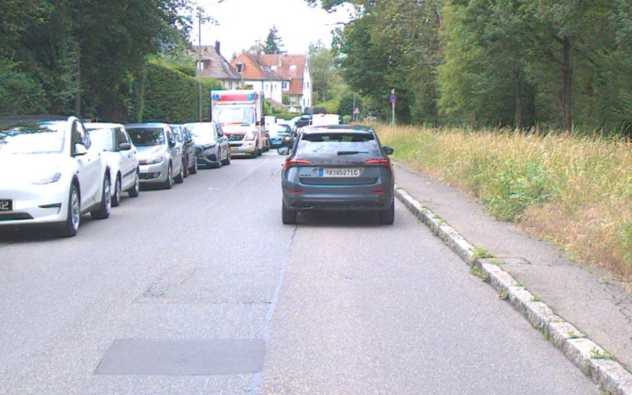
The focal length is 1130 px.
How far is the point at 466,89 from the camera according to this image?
4804cm

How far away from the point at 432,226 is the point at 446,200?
4.05m

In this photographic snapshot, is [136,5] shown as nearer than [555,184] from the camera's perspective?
No

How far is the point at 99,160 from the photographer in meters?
17.7

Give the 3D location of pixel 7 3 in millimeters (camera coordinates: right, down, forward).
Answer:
(-6994, -4198, 25651)

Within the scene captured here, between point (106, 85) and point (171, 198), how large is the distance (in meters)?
17.2

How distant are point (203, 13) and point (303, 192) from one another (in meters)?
21.7

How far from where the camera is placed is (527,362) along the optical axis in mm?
7304

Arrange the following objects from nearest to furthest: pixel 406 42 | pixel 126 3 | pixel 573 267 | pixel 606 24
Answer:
pixel 573 267
pixel 606 24
pixel 126 3
pixel 406 42

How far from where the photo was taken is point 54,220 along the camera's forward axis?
14968mm

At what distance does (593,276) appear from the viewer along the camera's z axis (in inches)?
416

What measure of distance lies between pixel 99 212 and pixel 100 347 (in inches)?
417

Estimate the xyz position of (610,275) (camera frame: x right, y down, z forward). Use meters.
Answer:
(2.78, 0.70, 10.67)

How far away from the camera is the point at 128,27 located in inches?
1415

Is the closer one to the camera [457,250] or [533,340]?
[533,340]

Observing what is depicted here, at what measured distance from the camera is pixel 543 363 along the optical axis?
7.34 metres

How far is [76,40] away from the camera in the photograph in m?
31.6

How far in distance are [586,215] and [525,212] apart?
3307 millimetres

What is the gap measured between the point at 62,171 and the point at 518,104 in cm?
3296

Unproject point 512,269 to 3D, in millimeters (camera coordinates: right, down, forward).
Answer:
(1895, 663, 10936)

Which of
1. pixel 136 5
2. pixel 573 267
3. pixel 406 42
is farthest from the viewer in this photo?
pixel 406 42

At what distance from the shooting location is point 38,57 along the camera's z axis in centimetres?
2866
